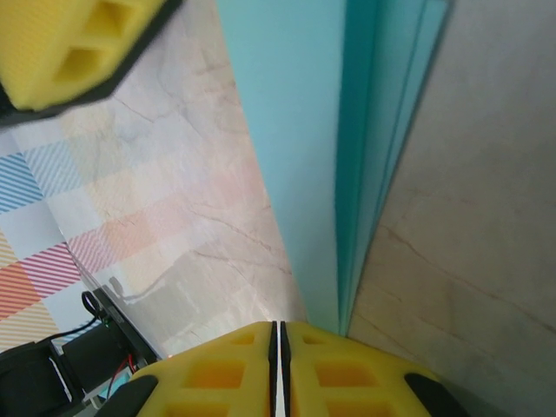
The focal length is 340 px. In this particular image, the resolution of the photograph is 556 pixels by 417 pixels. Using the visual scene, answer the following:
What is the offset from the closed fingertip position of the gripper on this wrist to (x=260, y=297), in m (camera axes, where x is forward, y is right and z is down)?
(0.012, -0.006, -0.008)

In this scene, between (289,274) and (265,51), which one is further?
(289,274)

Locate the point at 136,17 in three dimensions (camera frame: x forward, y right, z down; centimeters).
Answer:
(6.5, -2.6, -3.7)

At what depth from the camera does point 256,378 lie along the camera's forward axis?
0.201 ft

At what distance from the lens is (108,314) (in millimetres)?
417

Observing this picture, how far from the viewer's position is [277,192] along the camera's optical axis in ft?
0.247

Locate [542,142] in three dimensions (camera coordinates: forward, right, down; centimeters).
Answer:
(3.7, 2.9, -0.7)

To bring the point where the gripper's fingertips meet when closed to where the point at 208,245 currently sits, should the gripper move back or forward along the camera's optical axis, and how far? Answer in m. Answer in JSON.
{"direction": "forward", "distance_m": 0.025}

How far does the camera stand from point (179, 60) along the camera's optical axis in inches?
3.28

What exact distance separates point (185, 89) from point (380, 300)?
6.8 cm

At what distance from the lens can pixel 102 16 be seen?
6.2 centimetres

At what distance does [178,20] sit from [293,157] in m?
0.043

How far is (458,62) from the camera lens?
1.56 inches

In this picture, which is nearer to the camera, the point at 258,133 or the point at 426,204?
the point at 426,204

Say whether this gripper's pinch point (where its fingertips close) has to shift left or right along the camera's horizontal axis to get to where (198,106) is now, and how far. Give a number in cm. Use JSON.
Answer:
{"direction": "left", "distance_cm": 2.0}

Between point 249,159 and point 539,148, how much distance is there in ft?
0.178

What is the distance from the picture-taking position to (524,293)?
4.5 centimetres

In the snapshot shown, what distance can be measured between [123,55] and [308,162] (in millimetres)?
47

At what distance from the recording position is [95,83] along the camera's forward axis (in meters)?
0.076

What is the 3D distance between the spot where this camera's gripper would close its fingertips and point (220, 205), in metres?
0.041

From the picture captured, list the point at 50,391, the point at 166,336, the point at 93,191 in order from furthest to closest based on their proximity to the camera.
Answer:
1. the point at 50,391
2. the point at 166,336
3. the point at 93,191

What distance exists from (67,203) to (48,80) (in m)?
0.344

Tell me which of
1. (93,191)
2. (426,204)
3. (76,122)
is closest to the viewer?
(426,204)

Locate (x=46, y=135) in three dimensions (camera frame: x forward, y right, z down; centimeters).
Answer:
(28.4, -19.1, -6.2)

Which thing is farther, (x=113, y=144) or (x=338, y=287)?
(x=113, y=144)

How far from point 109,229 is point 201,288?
0.433ft

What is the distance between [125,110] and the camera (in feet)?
0.406
